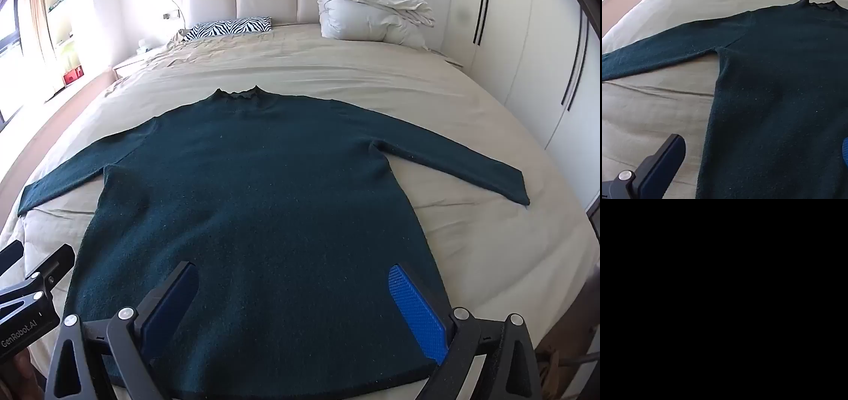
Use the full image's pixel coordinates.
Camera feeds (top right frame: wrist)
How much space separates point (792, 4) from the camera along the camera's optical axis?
1.458 ft

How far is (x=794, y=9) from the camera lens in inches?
16.83

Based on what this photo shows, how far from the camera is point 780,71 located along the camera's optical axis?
31.0 cm

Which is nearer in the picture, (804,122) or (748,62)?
(804,122)

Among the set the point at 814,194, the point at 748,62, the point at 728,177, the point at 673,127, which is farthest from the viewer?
the point at 748,62

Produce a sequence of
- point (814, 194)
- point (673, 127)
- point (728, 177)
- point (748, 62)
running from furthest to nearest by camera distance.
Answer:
point (748, 62), point (673, 127), point (728, 177), point (814, 194)

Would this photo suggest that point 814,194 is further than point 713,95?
No

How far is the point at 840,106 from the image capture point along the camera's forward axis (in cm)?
24.2

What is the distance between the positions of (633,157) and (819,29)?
42.7 cm

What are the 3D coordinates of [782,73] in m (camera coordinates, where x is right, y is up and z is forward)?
(0.095, 0.042, 0.305)

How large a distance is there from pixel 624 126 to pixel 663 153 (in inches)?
9.41

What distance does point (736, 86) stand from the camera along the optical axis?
0.301m

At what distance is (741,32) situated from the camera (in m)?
0.394

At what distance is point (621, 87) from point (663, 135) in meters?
0.167

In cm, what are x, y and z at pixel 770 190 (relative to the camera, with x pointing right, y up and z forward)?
(4.7, -10.6, 19.8)

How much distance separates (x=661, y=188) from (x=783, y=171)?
162mm

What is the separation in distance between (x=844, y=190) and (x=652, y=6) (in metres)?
0.751

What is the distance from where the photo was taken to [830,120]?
23.3 cm

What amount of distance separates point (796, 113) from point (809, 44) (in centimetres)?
16.7

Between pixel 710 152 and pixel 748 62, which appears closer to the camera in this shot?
pixel 710 152

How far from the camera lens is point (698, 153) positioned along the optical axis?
9.66 inches

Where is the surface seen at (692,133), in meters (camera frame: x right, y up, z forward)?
(-0.047, -0.048, 0.265)

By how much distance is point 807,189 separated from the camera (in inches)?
7.42
